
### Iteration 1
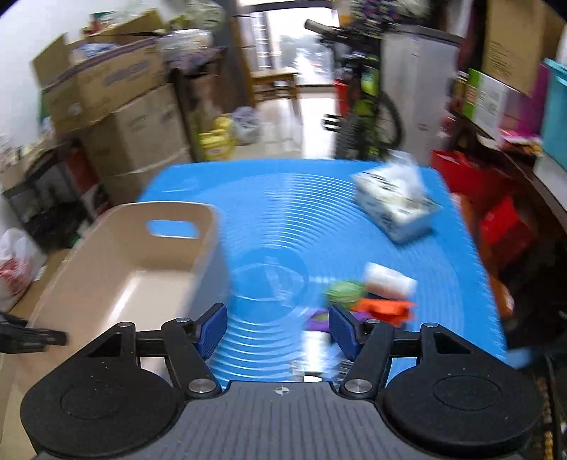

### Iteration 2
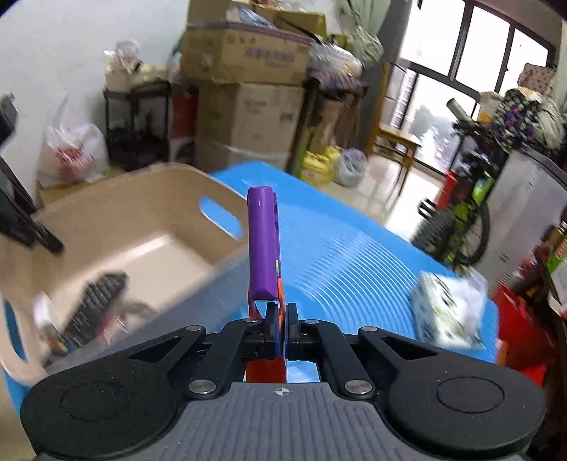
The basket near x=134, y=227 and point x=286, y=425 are 36.7 centimetres apart.
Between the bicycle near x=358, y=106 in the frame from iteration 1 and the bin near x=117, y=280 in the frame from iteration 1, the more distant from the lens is the bicycle.
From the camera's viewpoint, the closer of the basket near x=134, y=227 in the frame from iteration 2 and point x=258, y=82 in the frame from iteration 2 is the basket near x=134, y=227 in the frame from iteration 2.
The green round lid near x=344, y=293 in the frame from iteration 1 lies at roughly 30.3 centimetres from the camera.
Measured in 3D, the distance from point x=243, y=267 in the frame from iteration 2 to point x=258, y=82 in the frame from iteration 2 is 89.0 centimetres.
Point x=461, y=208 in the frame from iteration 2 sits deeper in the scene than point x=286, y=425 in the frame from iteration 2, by 72.7 centimetres.
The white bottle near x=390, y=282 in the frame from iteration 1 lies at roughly 30.2 centimetres from the camera.
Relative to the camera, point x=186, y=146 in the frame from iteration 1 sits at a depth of 119.3 centimetres.
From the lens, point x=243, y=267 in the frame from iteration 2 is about 23.9 centimetres away.
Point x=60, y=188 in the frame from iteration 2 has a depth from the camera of 79.0 centimetres.
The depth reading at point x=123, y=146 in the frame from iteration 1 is 79.1 centimetres.
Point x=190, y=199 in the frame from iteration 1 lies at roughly 52.7 centimetres from the camera.
